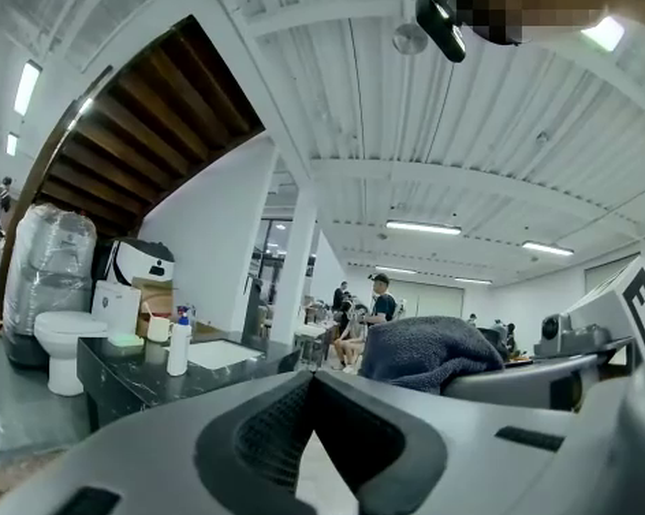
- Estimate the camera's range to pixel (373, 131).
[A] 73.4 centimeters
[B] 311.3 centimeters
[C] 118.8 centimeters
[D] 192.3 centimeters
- D
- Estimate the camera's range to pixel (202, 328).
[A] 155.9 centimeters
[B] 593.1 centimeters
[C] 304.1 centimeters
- A
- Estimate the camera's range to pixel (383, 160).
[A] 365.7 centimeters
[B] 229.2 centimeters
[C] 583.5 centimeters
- B
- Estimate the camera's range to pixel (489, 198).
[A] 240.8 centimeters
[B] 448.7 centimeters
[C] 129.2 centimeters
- A
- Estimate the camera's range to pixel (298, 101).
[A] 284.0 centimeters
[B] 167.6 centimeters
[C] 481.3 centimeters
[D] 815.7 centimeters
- B
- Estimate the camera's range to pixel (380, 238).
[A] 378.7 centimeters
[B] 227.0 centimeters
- A
